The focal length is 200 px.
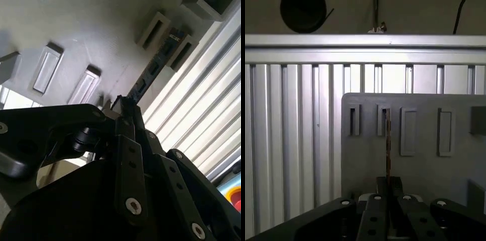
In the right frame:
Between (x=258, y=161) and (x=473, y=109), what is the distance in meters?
0.278

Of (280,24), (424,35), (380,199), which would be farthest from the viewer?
(280,24)

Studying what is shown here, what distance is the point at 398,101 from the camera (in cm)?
24.0

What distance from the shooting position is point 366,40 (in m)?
0.247

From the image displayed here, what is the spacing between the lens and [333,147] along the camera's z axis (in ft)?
0.839

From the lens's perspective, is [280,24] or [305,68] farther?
[280,24]

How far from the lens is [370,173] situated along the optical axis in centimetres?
24.7

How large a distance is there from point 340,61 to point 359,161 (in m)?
0.127

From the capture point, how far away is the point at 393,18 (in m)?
1.039

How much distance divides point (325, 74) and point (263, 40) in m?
0.088

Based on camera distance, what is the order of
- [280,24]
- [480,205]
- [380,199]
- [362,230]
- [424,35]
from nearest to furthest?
[362,230] → [380,199] → [480,205] → [424,35] → [280,24]

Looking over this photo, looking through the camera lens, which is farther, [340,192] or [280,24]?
[280,24]

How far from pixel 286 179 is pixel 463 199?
22.9 centimetres

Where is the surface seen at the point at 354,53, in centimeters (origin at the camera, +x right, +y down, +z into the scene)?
(-1.4, -8.4, 24.9)

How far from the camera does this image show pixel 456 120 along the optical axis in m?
0.240

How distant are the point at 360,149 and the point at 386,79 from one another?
9.4 centimetres

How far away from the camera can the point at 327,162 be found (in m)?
0.256

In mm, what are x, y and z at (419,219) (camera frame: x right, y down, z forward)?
(25, 46, 90)

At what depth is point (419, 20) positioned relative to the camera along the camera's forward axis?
1.036 metres

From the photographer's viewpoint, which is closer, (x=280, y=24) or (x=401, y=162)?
(x=401, y=162)

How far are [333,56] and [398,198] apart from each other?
0.629ft

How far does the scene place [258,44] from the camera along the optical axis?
9.85 inches

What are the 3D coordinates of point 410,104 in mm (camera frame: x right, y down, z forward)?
(55, -20, 240)
